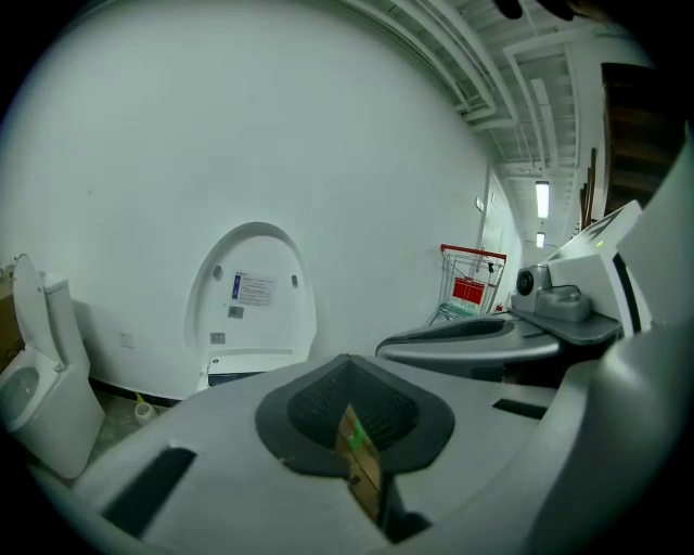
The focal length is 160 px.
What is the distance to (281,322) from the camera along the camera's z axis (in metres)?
0.576

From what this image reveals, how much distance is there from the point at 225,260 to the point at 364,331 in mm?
779

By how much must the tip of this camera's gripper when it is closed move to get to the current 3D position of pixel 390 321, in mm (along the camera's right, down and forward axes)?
(267, 242, 902)

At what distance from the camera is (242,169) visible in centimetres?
49.1

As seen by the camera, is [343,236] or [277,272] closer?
[277,272]

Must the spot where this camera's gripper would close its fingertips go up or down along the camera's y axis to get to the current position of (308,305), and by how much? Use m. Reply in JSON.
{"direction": "down", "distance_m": 0.055}

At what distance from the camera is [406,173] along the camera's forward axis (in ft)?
2.793

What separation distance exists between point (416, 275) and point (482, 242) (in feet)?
3.754

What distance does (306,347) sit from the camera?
0.573 m

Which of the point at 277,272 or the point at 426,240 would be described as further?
the point at 426,240

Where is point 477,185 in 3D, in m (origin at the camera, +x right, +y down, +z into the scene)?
(1.359, -0.942, 1.329)

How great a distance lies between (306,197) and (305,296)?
40.0 centimetres

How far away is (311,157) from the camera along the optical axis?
600mm

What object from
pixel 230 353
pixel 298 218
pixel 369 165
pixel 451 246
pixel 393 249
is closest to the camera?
pixel 230 353

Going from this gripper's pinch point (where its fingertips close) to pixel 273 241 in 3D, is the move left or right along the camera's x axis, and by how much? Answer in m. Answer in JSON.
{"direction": "left", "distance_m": 0.277}

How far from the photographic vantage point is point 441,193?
1.040m

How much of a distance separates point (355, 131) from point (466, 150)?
1.337 m

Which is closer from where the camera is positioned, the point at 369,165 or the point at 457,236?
the point at 369,165

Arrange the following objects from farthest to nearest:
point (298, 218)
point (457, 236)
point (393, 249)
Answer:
point (457, 236)
point (393, 249)
point (298, 218)

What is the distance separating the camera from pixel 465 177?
3.894ft

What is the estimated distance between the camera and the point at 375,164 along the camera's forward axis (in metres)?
0.749

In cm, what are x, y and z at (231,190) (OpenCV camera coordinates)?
(-42.9, -31.5, 49.0)

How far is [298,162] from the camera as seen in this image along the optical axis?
1.908ft

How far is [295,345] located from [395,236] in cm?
74.2

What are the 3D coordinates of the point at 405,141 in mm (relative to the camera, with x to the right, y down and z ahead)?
(348, -821, 808)

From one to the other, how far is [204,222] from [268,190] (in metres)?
0.269

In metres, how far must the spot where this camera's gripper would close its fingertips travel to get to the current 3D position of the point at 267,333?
0.560
